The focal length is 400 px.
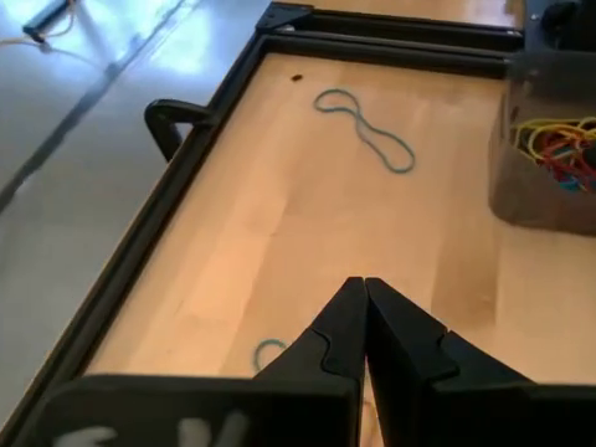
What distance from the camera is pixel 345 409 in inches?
1.39

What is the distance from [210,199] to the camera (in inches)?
15.18

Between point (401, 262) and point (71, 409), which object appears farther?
point (401, 262)

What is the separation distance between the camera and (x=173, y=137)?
43.6 cm

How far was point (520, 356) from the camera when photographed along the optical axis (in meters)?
0.276

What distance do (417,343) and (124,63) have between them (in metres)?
2.335

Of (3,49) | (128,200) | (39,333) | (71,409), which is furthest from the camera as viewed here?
(3,49)

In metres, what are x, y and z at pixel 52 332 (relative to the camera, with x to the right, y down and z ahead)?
(-0.760, 0.338, 1.268)

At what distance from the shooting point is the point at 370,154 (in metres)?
0.397

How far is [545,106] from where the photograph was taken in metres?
0.386

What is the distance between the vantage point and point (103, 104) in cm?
188.8

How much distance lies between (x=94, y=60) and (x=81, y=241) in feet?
3.759

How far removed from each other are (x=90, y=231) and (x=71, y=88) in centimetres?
91.6

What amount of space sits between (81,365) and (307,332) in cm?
29.6

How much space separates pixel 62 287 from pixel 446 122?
4.486 ft

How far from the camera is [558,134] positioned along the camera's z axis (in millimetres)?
350

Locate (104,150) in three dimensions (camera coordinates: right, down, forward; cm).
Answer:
(-80.5, -30.3, 171.2)

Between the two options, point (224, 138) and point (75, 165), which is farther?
point (75, 165)

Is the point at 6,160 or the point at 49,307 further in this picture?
the point at 6,160

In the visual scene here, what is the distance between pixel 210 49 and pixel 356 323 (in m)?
2.231

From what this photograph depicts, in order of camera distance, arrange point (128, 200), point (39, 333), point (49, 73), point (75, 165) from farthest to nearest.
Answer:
point (49, 73) → point (75, 165) → point (128, 200) → point (39, 333)

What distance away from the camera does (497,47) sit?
0.459 meters

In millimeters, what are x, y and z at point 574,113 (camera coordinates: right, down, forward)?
(267, -106, 376)
